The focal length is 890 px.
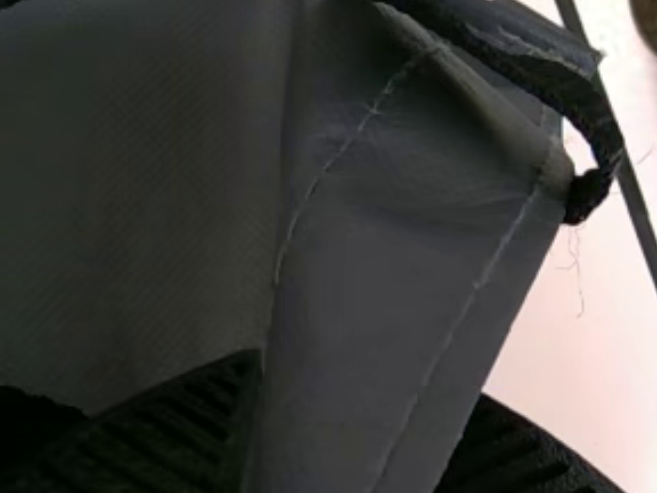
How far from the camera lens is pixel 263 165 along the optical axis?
34.3 centimetres

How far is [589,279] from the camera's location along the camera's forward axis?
51.4 cm

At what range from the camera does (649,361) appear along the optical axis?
523 millimetres

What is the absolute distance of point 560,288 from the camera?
0.498m

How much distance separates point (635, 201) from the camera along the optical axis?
55.3 centimetres

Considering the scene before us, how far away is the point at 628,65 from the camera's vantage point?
58.4cm
